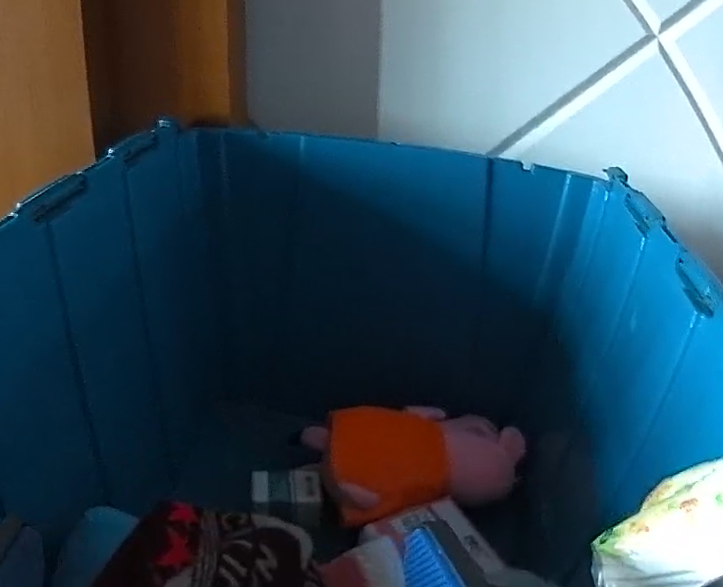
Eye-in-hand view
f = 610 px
Distance of pixel x=245, y=236 from the lens? (in mm)
Answer: 562 mm.
Distance of pixel x=625, y=573 from the lens? (in mm)
Answer: 119 mm.
Distance of pixel x=318, y=287 from the lens? (in mm)
Answer: 574 mm.
Distance of pixel x=400, y=394 from the lens? (in mm)
Answer: 612 mm.
Distance of pixel x=69, y=445 from the lens? (in mm)
Answer: 338 mm.
Distance of pixel x=203, y=126 from the lens? (in mm)
Answer: 545 mm.
Pixel x=524, y=300: more than 300 mm from the lens or not?
Answer: Yep.
